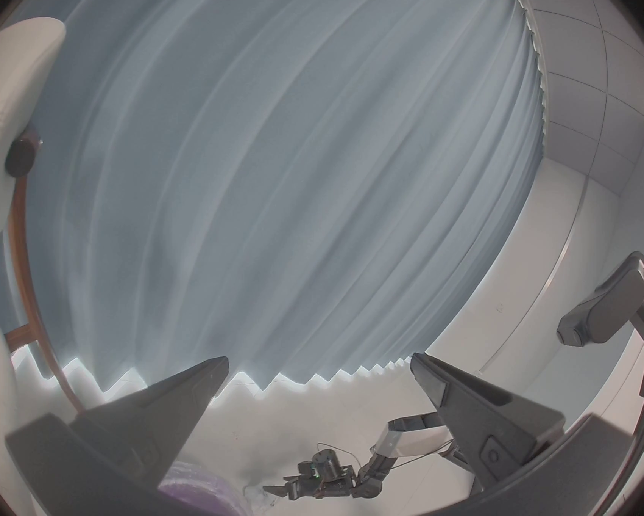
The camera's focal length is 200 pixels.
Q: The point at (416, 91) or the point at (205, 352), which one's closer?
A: point at (416, 91)
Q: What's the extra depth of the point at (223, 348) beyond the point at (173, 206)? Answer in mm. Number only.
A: 223
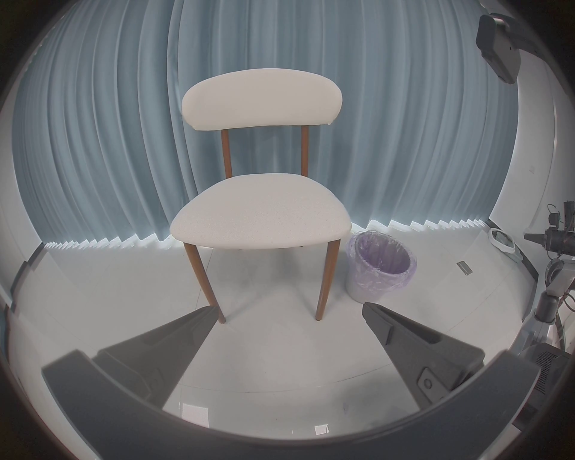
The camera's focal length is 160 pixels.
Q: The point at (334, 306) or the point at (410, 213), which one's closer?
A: point at (334, 306)
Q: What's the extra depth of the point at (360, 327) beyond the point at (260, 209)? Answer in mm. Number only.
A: 189
